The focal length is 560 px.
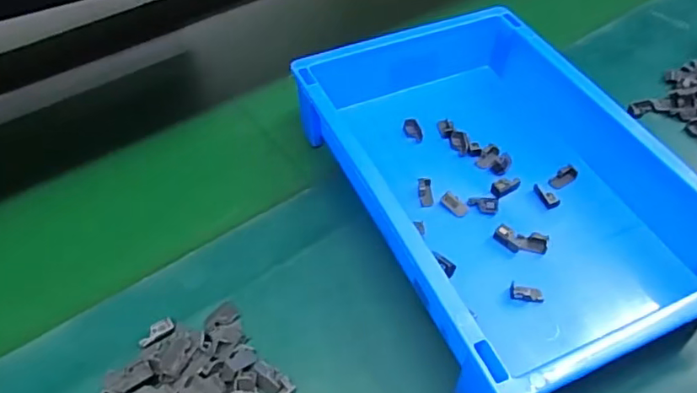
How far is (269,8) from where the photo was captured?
2.210 feet

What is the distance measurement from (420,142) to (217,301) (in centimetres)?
21.0

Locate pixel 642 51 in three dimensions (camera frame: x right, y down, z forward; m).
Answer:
(0.296, -0.146, 0.558)

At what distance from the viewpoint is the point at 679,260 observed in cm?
38.5

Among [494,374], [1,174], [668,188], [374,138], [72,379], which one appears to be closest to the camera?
[494,374]

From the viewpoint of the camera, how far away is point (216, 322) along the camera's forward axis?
367mm

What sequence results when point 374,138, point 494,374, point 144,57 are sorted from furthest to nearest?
point 144,57 → point 374,138 → point 494,374

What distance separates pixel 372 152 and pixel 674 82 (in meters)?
0.306

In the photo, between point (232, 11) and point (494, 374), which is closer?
point (494, 374)

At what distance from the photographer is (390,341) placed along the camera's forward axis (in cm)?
36.2

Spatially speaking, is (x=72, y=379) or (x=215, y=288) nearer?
(x=72, y=379)

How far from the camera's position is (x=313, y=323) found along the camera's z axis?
0.369 m

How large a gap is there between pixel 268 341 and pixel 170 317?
6.7 centimetres

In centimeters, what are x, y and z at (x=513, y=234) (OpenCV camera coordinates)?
(11.9, 2.7, 40.2)

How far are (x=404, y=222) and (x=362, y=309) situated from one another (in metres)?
0.072

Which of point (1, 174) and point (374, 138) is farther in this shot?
point (1, 174)

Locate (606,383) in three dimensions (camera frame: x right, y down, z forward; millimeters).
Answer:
(165, 119, 355)

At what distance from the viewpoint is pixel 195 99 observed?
25.49 inches

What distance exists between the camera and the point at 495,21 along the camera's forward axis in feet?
1.652

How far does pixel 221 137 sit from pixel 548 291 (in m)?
0.306

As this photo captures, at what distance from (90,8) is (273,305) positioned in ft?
2.118

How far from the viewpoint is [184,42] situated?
63.8cm

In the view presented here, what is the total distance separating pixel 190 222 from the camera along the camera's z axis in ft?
1.635
